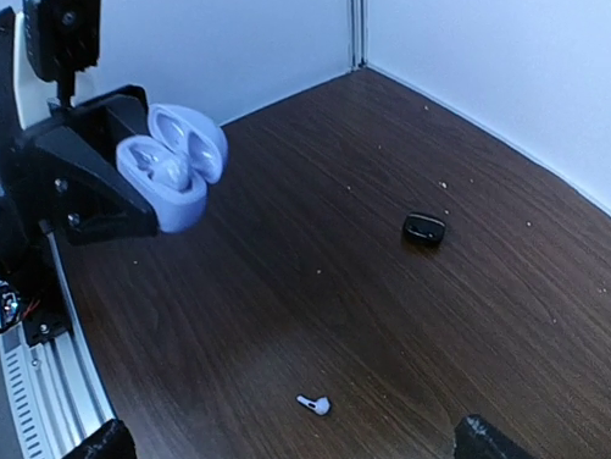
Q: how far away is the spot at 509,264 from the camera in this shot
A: 48.6 centimeters, roughly.
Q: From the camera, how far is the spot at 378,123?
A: Depth: 70.1 centimeters.
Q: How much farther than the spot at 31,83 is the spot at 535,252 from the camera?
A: Looks like 31.7 centimeters.
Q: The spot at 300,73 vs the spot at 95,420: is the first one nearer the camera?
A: no
